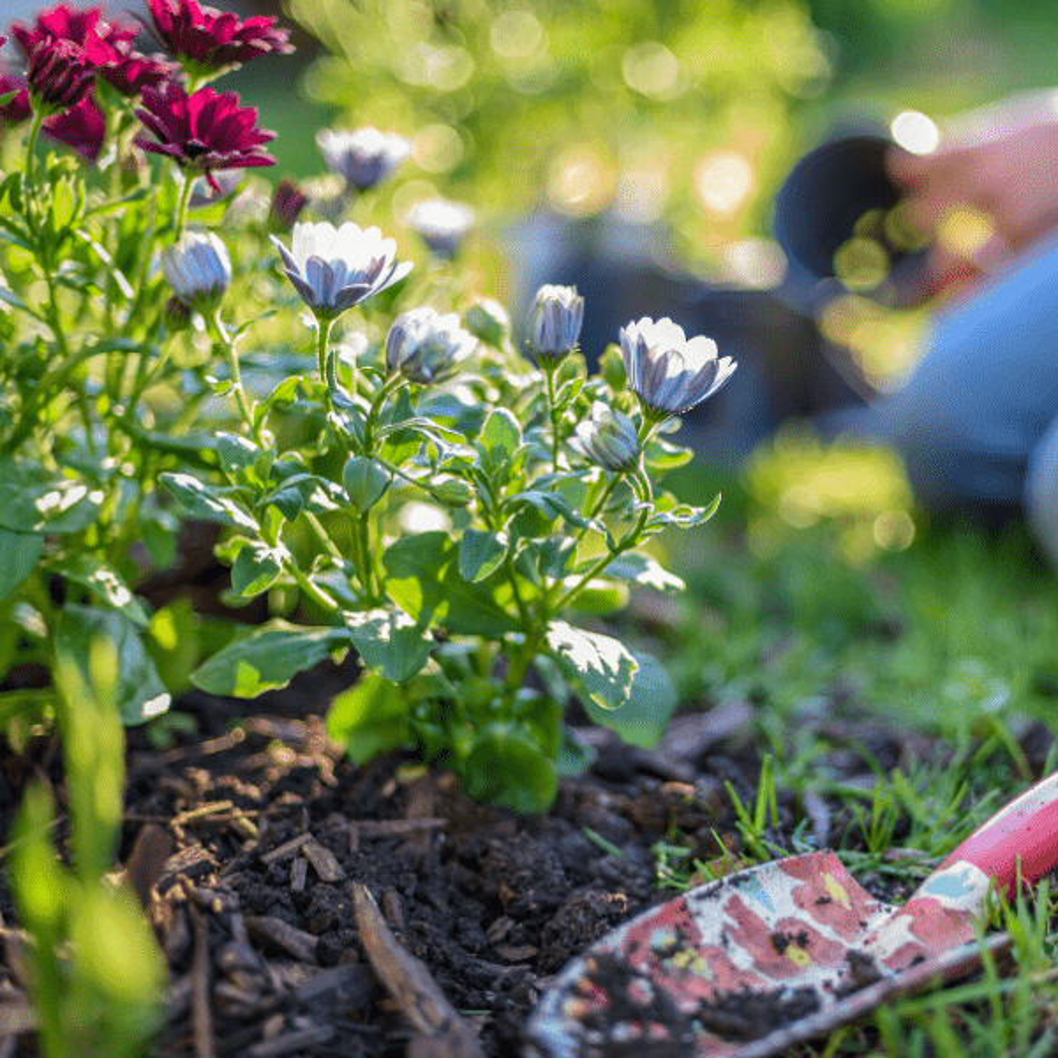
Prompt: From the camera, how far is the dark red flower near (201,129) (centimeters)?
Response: The distance from the camera to the dark red flower near (201,129) is 53.6 centimeters.

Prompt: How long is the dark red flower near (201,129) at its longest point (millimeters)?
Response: The true length of the dark red flower near (201,129), not its pixel size, is 48 millimeters.

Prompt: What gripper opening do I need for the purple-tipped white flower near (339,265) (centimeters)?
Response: The purple-tipped white flower near (339,265) is approximately 4.1 centimeters in width.

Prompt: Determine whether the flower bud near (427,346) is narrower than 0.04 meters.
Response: yes

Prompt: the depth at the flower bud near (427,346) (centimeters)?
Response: The camera is separated from the flower bud near (427,346) by 54.3 centimeters.

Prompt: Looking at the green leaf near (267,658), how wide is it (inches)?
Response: Measured across, the green leaf near (267,658) comes to 0.9 inches.

